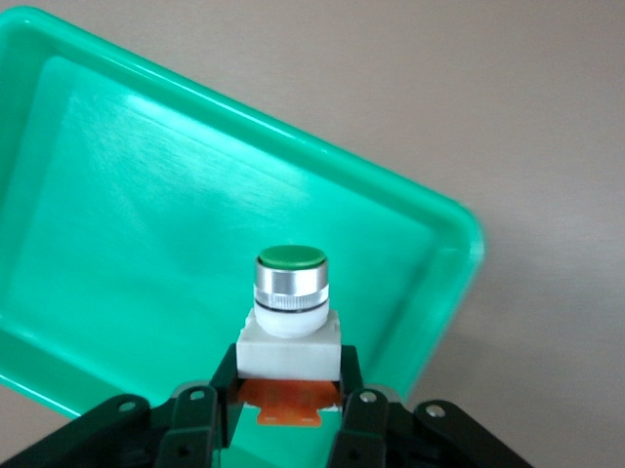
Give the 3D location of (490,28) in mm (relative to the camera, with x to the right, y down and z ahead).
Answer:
(107, -128, 229)

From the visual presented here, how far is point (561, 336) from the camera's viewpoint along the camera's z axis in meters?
0.253

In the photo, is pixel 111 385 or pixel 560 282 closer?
pixel 560 282

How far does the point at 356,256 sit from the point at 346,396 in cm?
14.1

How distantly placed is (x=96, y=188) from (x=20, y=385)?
0.154 metres

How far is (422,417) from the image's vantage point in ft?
0.350

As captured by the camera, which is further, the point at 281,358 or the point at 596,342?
the point at 596,342

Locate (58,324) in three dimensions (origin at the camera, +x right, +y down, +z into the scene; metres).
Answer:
(-0.198, 0.066, 0.289)

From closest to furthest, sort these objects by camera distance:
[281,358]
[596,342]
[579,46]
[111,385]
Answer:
[281,358], [579,46], [596,342], [111,385]

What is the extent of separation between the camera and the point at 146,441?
0.105 m

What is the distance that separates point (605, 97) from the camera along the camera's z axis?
0.228 m

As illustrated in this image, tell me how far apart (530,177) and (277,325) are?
0.645 feet

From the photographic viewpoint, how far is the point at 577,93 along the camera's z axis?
0.229 metres

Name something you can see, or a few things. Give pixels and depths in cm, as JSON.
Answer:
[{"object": "green-capped button", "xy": [290, 312], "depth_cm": 13.1}]

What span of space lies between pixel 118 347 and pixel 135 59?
20.5 centimetres

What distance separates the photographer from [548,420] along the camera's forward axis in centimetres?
26.4

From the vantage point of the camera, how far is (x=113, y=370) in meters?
0.291

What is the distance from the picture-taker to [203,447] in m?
0.086
